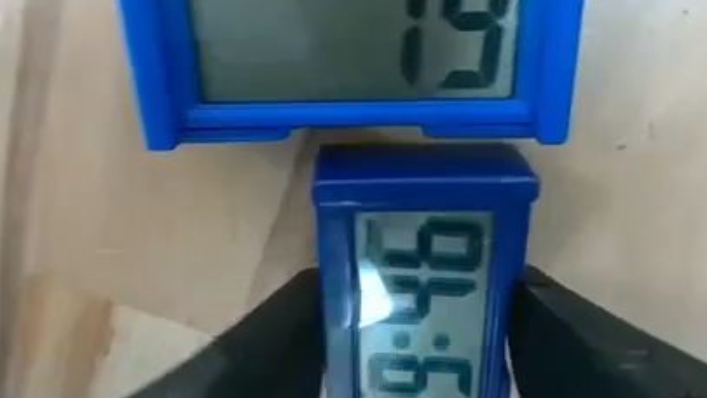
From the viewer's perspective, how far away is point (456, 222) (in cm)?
8.6

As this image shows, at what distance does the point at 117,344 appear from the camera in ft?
0.388

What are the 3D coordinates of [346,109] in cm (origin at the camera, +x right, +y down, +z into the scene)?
(-0.1, -1.3, 8.2)

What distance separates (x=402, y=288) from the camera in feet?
0.295

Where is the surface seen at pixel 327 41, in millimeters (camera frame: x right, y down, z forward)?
(-4, -22, 79)

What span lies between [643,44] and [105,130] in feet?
0.300

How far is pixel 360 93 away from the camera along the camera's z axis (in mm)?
82

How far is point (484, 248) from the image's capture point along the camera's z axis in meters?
0.087

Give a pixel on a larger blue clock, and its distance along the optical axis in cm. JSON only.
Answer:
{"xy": [348, 20], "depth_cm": 7.8}

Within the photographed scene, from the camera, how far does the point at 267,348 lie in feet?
0.237

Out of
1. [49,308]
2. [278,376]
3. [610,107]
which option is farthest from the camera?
[49,308]

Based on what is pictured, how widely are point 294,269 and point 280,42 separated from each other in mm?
46

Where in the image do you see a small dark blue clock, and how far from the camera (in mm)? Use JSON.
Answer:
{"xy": [425, 306], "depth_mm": 91}

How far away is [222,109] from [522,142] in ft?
0.165

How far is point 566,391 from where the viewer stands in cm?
7.8

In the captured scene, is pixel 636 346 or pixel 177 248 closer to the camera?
pixel 636 346

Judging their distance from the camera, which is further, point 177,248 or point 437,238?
point 177,248

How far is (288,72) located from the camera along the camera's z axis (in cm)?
8.1
